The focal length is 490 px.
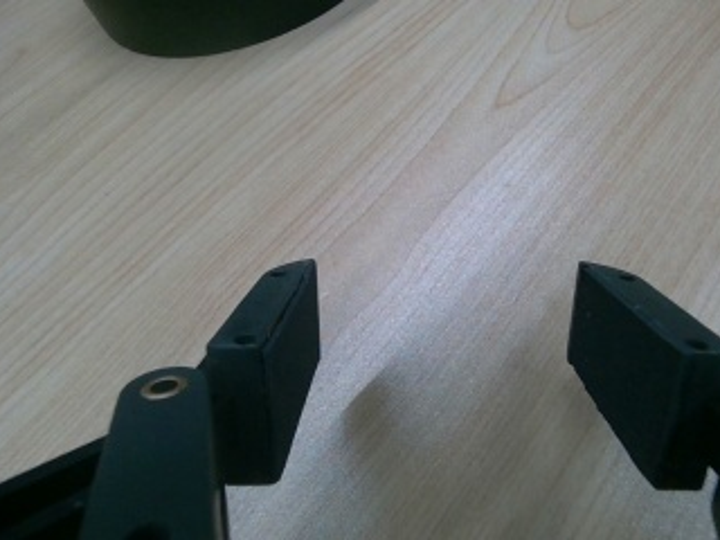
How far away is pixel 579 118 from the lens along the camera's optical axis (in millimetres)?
145

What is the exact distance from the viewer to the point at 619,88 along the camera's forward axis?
147 mm

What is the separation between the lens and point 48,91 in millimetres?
223

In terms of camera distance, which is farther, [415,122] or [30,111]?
[30,111]

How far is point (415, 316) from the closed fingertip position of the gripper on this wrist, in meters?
0.013

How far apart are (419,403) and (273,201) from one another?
0.264 ft

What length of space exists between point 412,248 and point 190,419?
0.276 feet

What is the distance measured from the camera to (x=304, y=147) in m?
0.167

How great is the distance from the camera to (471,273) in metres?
0.127

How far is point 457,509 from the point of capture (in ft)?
0.325

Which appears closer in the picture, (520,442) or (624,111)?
(520,442)

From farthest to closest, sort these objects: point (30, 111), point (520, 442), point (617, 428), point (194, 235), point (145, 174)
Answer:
point (30, 111) → point (145, 174) → point (194, 235) → point (520, 442) → point (617, 428)

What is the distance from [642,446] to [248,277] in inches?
4.22

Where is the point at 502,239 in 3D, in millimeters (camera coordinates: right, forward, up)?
(39, 130, 8)

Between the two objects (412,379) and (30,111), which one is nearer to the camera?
(412,379)

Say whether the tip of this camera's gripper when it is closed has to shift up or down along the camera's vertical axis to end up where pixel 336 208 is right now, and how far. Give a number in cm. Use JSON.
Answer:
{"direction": "up", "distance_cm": 2.6}

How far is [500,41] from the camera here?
0.172m

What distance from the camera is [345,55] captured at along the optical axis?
0.189 meters

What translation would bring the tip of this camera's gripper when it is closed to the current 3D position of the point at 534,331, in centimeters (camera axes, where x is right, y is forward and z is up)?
(2.3, 0.2, -0.7)

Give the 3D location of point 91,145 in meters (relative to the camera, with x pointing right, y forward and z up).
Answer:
(-0.103, 0.195, 0.048)

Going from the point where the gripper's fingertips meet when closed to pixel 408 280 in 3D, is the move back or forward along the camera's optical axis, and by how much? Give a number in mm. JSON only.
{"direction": "forward", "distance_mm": 18}

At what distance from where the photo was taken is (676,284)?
4.39 inches

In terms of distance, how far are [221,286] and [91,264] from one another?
4.9cm

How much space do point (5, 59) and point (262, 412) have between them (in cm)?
26.3

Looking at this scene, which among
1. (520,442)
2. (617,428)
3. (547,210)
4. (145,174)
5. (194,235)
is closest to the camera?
(617,428)

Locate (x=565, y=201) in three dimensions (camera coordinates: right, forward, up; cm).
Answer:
(5.7, 13.1, 1.9)

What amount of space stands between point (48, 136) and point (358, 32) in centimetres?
13.1
